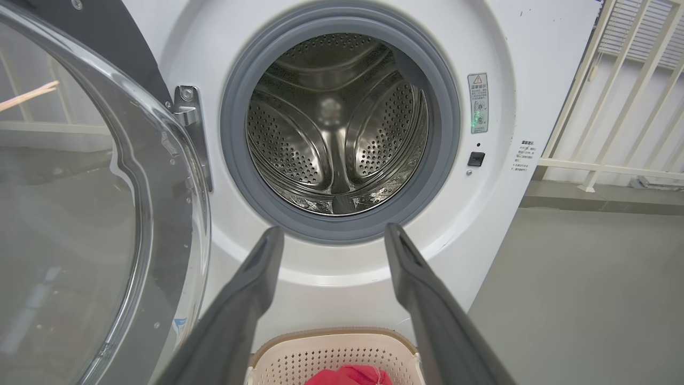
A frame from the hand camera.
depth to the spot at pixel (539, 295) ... 73.0 cm
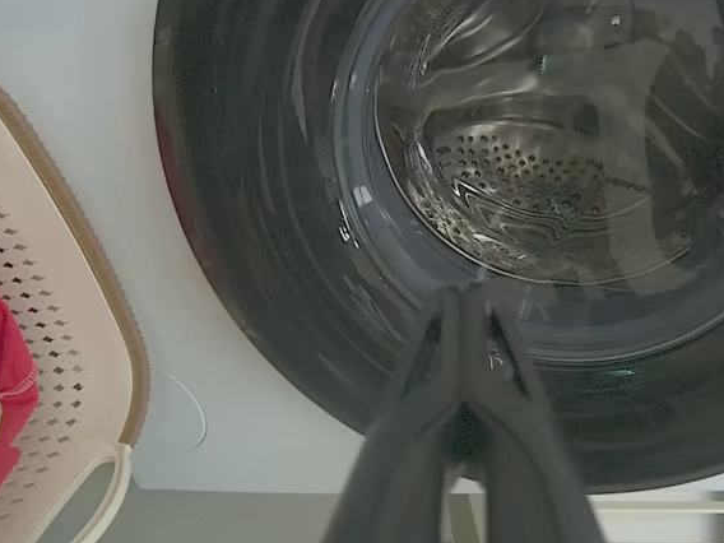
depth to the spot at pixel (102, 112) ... 41.2 cm
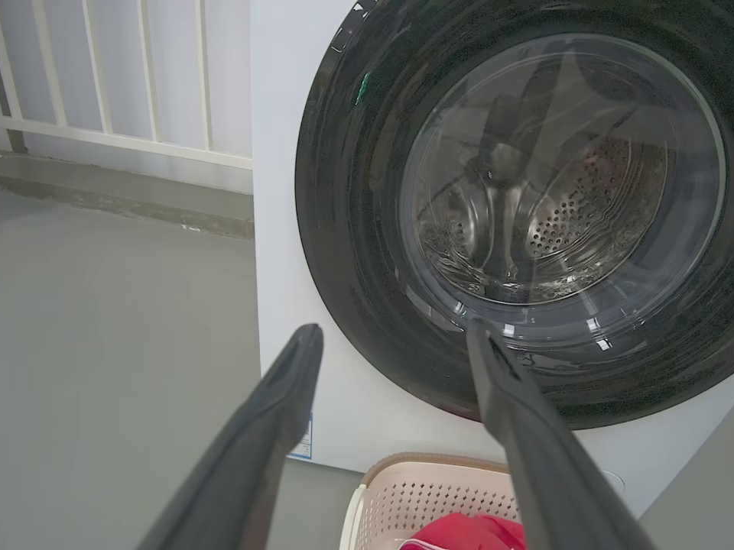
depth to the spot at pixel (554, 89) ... 29.6 cm
